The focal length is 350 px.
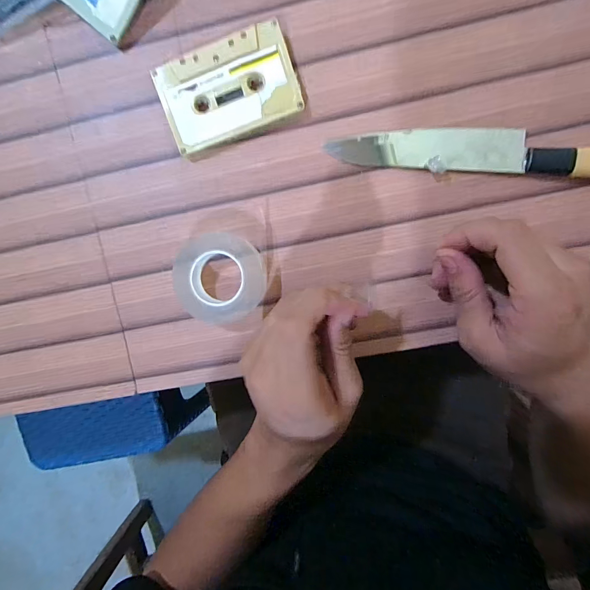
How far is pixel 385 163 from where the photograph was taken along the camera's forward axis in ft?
0.860

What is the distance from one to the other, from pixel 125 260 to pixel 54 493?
4.541 feet

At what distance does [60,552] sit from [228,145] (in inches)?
67.41

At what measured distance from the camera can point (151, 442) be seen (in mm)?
619

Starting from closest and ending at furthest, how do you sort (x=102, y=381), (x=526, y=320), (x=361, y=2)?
(x=526, y=320), (x=361, y=2), (x=102, y=381)

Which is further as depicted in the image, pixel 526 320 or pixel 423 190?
pixel 423 190

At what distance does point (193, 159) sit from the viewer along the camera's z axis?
0.270 m

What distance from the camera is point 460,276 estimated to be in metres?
0.216

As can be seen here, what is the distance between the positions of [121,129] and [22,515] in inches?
63.76

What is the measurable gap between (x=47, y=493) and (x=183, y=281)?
4.729 ft

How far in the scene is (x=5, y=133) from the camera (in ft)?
0.923

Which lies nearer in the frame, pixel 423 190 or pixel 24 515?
pixel 423 190

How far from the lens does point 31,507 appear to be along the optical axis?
1252mm

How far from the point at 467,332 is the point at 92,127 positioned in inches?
12.49

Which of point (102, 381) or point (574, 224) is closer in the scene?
point (574, 224)

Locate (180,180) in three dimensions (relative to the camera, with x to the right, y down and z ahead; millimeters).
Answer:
(-90, -91, 275)

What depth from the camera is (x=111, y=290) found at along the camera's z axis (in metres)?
0.292

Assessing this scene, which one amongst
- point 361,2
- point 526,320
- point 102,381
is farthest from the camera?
point 102,381

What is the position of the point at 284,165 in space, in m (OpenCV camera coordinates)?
(-0.008, -0.100, 0.268)

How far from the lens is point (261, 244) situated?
27.5cm

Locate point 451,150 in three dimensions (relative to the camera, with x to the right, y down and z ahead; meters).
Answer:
(0.115, -0.106, 0.255)

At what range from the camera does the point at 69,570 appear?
130.9cm

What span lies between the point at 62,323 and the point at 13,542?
160.3 centimetres
